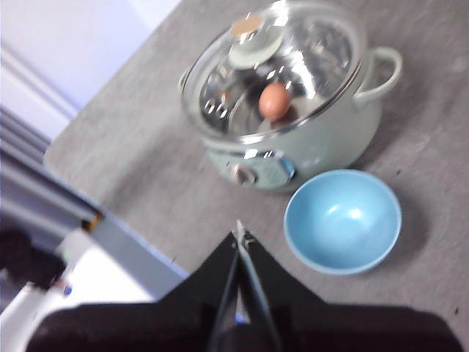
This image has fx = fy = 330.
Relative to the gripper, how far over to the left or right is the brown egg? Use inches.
Estimate: 1.9 inches to the right.
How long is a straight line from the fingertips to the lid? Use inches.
The gap is 15.2 inches.
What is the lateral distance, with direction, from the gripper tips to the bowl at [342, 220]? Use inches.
Probably 4.9 inches to the right.
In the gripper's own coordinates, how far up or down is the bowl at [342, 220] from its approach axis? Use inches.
It's 4.9 inches down in the gripper's frame.
